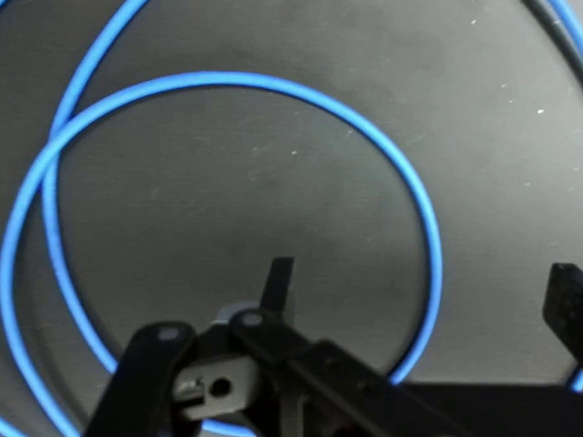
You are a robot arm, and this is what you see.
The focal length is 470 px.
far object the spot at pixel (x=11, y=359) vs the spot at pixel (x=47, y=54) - The spot at pixel (x=11, y=359)
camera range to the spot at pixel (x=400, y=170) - 22.7 centimeters
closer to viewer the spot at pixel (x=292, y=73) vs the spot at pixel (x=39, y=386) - The spot at pixel (x=292, y=73)
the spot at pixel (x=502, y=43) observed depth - 21.2 centimeters
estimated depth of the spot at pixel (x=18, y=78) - 23.9 centimeters
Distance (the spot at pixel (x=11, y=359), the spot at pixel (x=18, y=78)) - 15.2 centimeters
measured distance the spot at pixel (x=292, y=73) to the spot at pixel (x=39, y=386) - 21.7 centimeters
